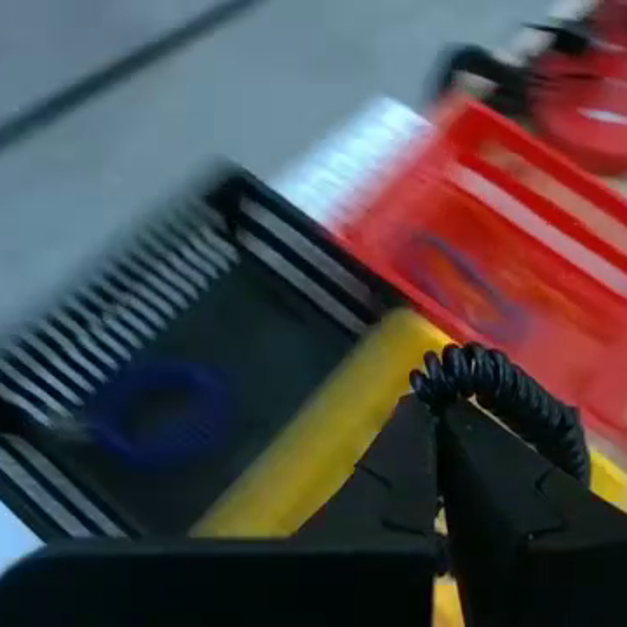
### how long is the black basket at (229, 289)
It comes to about 154 millimeters.

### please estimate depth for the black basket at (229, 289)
Approximately 283 millimeters.

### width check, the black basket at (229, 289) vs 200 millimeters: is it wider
No

